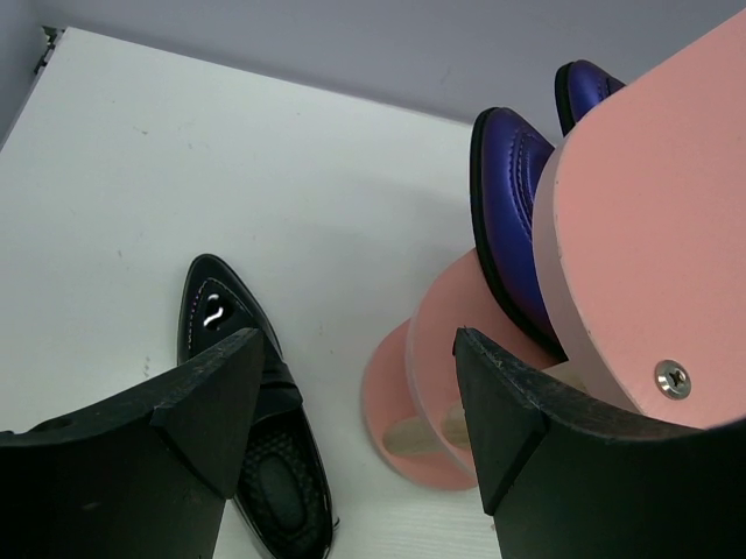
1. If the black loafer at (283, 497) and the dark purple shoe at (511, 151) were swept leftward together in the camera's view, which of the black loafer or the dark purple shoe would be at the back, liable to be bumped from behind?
the dark purple shoe
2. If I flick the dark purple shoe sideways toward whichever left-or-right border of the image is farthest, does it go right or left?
left
